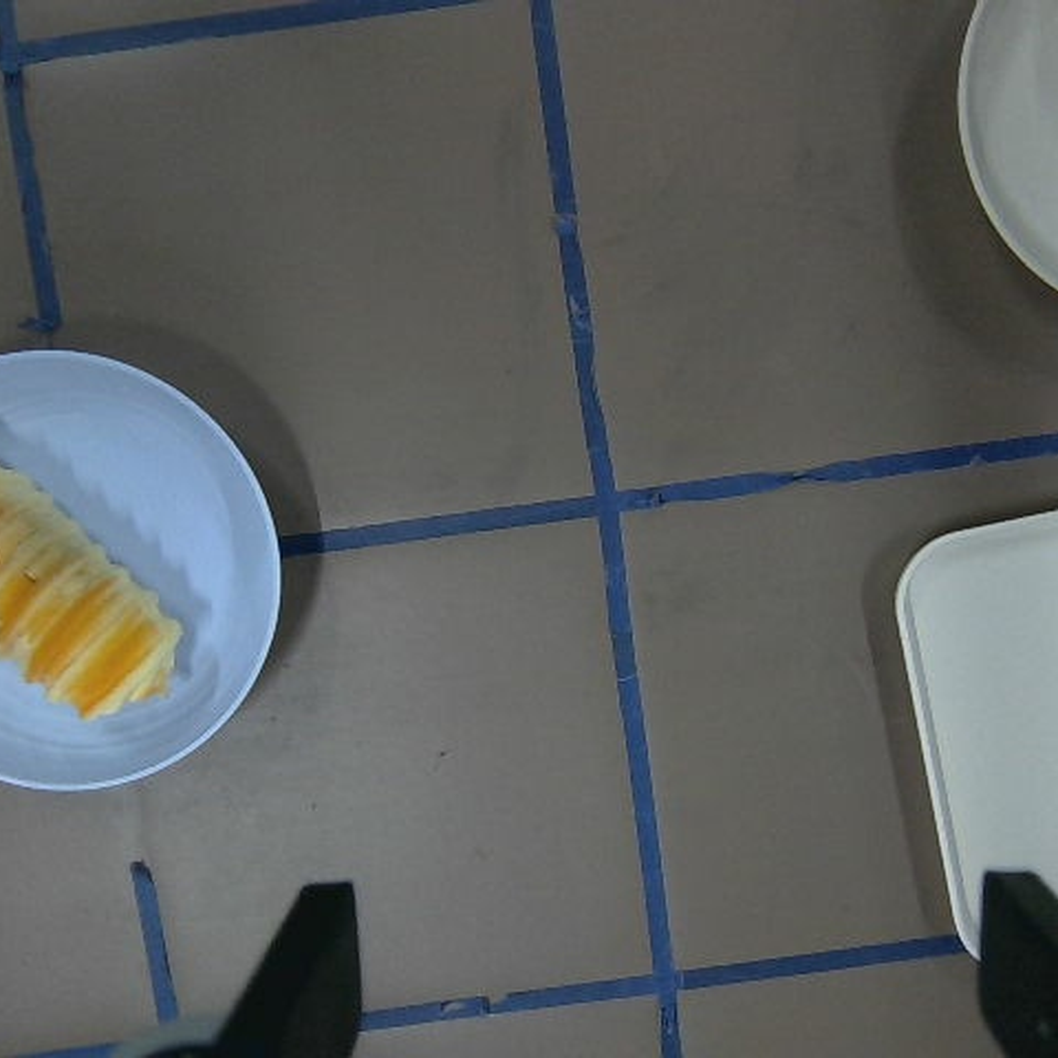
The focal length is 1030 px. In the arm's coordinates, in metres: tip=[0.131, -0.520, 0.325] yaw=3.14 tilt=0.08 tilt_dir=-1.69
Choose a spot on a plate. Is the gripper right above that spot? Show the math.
Plate: at (113, 441)
Where the gripper would land: (608, 629)
Offset right in the picture ≈ -0.229 m
Offset up in the picture ≈ 0.095 m
Picture right, in the arm's axes = (cos(yaw), sin(yaw)) = (cos(3.14), sin(3.14)) = (-1.000, 0.002)
Picture up, in the arm's axes = (-sin(yaw), cos(yaw)) = (-0.002, -1.000)
Move = offset right × picture right + offset up × picture up = -0.229 × (-1.000, 0.002) + 0.095 × (-0.002, -1.000) = (0.229, -0.095) m
Goal = tip + move = (0.131, -0.520) + (0.229, -0.095) = (0.360, -0.615) m
Distance to move = √(0.229² + (-0.095)²) = 0.248 m
Lined up (within 0.02 m)? 0.248 ≥ 0.02, so no
